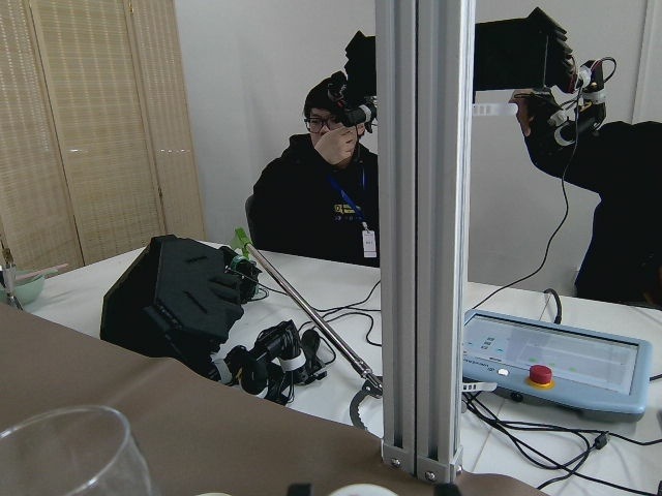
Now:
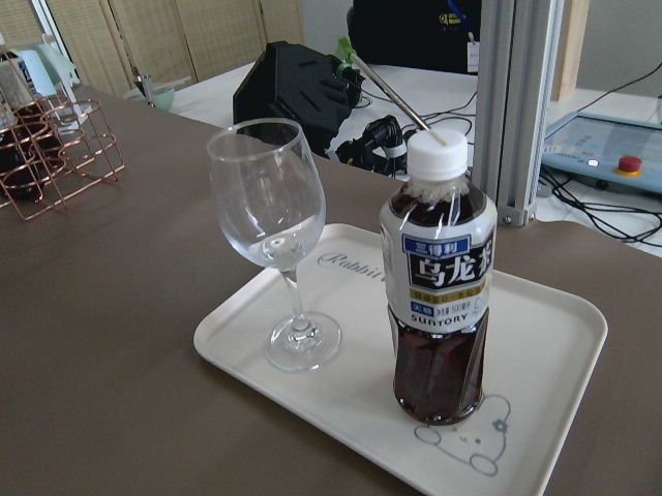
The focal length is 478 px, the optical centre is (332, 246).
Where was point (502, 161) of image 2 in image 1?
[417, 404]
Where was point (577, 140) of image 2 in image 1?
[481, 342]
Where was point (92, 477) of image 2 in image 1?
out of view
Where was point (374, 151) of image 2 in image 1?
[269, 362]
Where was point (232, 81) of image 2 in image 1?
[116, 267]
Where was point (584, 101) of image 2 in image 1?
[479, 297]
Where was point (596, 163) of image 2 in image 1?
[506, 372]
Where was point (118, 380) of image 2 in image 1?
out of view
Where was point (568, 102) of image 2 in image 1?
[463, 297]
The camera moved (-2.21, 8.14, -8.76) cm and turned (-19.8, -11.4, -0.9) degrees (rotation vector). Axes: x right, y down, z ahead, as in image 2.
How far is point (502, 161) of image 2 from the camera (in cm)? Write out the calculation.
Match in image 1: (417, 404)
Lens distortion: small
Corrected for the turn = (417, 404) rotated by (19.8, 11.4, 0.9) degrees = (512, 239)
Parallax in y = 239 - 161 = 78 px
Pixels from centre = 239 - 246 = -7 px
Depth = (focal length * move down - pixels from centre * move ahead) / parallax = (478 * 8.14 - (-7) * (-8.76)) / 78 = (3890.92 - 61.32) / 78 = 3829.6 / 78 = 49.1 cm
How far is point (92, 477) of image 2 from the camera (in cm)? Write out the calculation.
Match in image 1: out of view, so can't triangulate
Estimated depth ~ 34.8 cm
